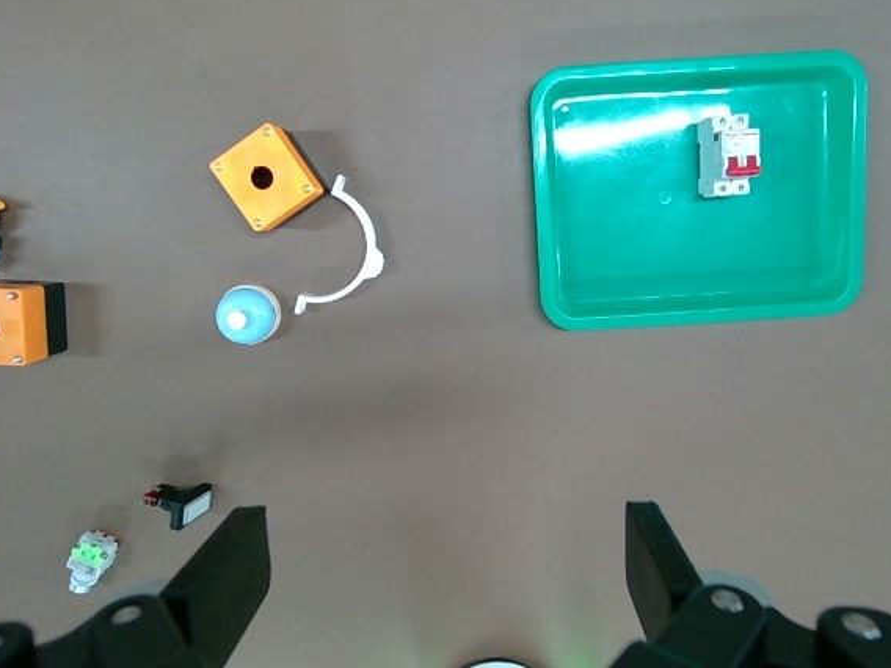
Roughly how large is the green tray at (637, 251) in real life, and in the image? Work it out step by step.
Actual span ~ 33.1 cm
Edge pixels: (536, 201), (865, 180)
Span in the image = sqrt((865 - 536)**2 + (201 - 180)**2) = 330 px
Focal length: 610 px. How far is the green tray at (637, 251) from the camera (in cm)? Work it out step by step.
Depth = focal length * actual span / span in the image = 610 * 33.1 / 330 = 61.2 cm
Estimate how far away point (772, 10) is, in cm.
60.6
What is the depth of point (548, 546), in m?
0.692
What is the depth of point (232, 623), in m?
0.129
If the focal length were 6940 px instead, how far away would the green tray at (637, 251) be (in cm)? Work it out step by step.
Depth = focal length * actual span / span in the image = 6940 * 33.1 / 330 = 696.1 cm
